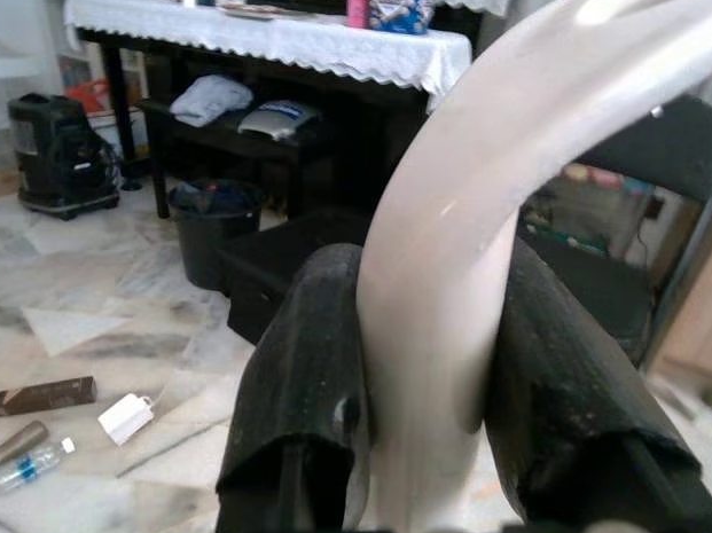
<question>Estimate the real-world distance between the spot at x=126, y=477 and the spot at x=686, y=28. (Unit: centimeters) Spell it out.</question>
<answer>one hundred five centimetres</answer>
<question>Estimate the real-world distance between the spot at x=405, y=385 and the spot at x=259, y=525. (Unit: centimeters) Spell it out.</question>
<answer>three centimetres</answer>
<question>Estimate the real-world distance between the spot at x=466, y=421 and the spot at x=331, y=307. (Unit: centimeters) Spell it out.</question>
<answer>three centimetres</answer>
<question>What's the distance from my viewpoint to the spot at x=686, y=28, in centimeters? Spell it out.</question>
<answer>seven centimetres</answer>
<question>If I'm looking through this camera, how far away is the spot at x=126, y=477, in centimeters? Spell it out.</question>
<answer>eighty-nine centimetres</answer>
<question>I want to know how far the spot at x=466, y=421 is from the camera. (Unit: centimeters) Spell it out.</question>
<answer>seven centimetres</answer>
